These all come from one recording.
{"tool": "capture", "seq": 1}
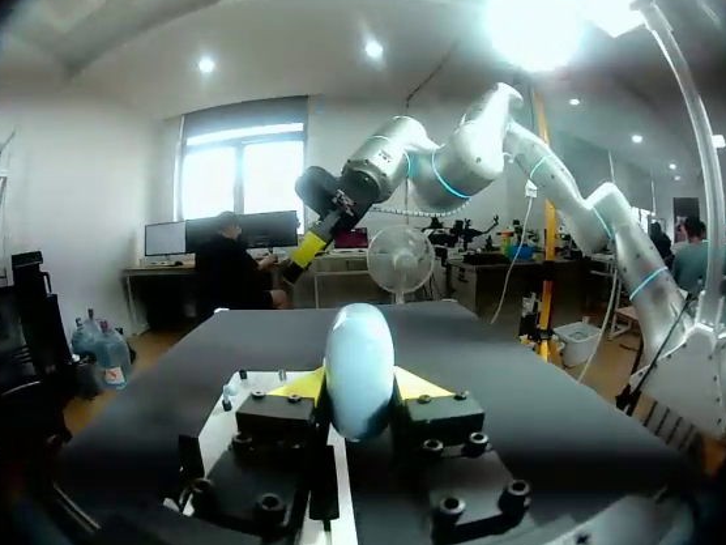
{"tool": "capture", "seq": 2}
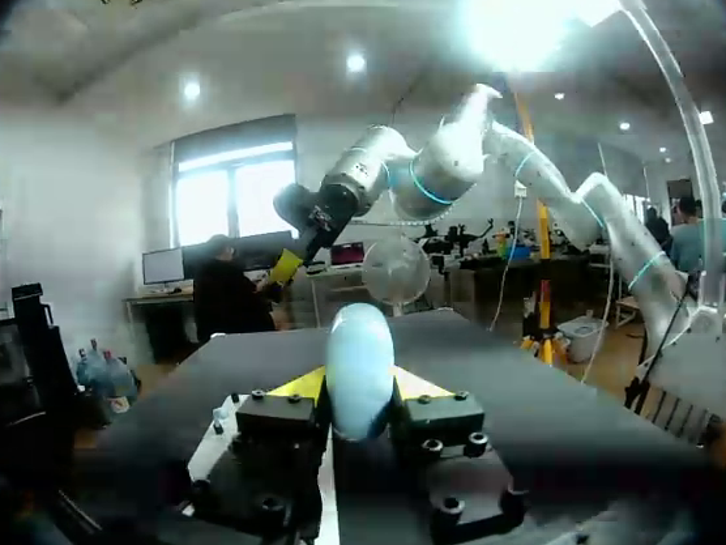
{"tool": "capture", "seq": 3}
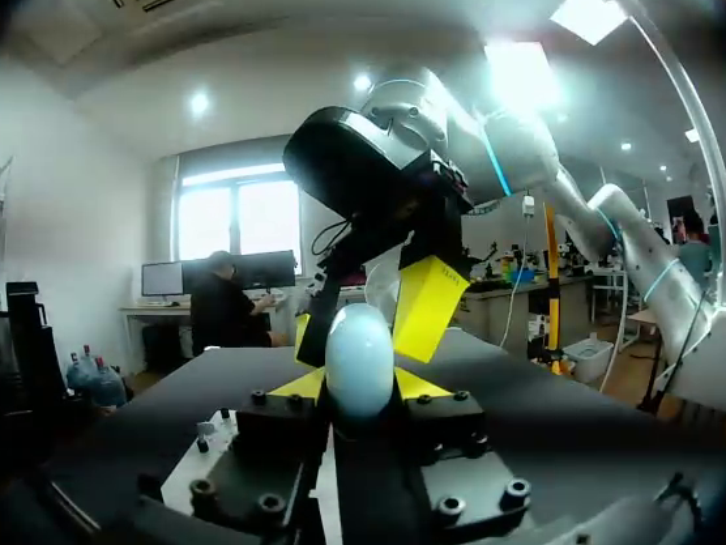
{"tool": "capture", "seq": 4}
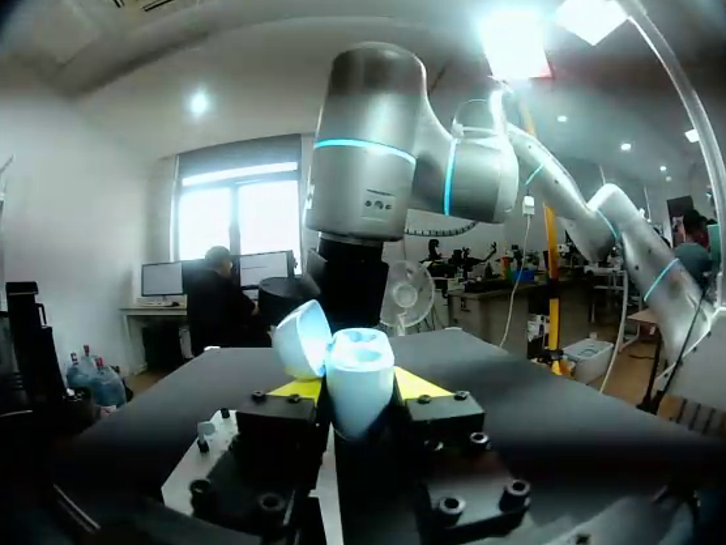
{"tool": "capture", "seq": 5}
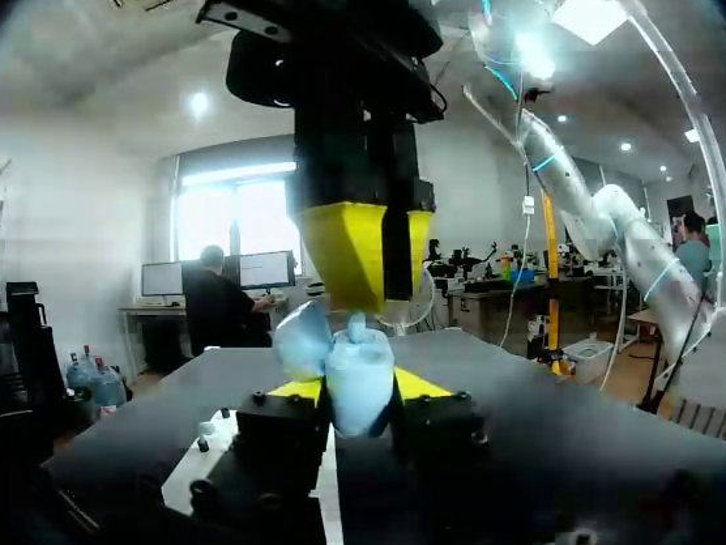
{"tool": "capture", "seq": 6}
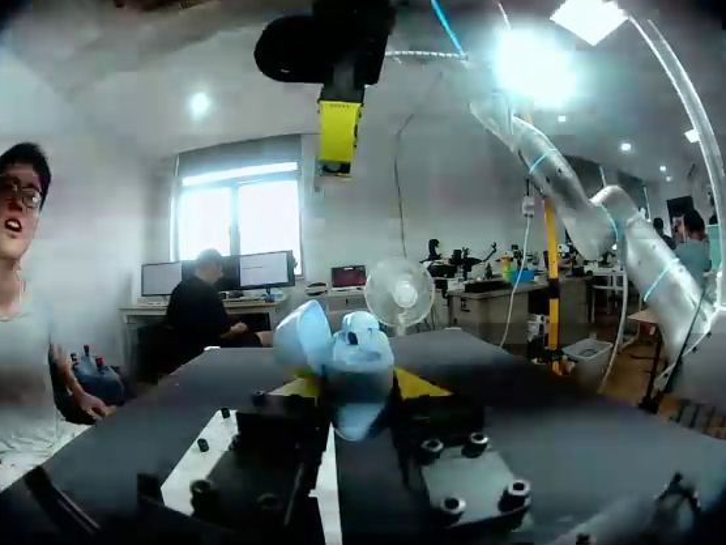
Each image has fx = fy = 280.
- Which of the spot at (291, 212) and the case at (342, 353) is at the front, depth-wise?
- The case at (342, 353) is closer.
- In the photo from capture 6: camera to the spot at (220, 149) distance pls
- Looks like 8.7 feet.
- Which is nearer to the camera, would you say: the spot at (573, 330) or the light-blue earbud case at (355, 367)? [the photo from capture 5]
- The light-blue earbud case at (355, 367), by the look of it.
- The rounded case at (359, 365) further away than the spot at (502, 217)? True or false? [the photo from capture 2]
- False.
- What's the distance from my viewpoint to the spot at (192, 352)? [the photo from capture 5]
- 5.2 feet from the camera.
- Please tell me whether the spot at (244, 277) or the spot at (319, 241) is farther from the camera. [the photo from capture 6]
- The more distant is the spot at (319, 241).
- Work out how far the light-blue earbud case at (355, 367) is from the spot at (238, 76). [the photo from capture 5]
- Roughly 0.5 feet.
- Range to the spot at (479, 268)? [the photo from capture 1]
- 5.1 feet, roughly.
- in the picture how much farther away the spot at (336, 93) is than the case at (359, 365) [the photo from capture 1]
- The gap is 8.0 feet.
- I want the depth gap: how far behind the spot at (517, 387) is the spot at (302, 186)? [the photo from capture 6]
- About 8.1 feet further away.
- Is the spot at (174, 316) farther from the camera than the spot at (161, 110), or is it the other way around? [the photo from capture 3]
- The spot at (174, 316) is the farther one.
